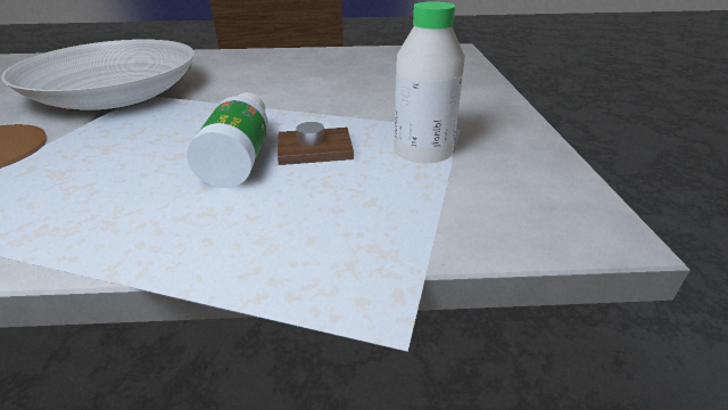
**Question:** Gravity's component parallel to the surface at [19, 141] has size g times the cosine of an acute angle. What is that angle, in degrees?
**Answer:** 90°

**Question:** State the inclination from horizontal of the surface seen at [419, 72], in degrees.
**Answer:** 90°

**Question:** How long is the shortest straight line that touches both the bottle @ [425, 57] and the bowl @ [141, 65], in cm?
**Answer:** 24.7 cm

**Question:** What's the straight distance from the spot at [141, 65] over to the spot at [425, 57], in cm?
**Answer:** 41.0 cm

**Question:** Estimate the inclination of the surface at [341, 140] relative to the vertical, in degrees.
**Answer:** 90°

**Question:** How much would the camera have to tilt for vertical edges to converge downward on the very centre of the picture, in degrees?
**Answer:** 55°

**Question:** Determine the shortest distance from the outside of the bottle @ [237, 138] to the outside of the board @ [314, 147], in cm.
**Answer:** 1.0 cm

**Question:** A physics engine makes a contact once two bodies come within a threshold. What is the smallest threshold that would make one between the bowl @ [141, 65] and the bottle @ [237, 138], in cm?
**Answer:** 10.0 cm

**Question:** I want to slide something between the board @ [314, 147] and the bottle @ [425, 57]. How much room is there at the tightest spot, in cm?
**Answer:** 3.7 cm

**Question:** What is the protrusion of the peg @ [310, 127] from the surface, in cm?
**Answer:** 1.2 cm

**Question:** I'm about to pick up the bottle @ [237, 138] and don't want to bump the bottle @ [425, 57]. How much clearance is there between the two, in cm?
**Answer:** 11.0 cm

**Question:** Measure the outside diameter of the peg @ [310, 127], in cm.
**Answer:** 2.4 cm

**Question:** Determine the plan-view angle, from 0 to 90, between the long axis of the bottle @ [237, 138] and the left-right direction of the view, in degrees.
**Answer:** 90°

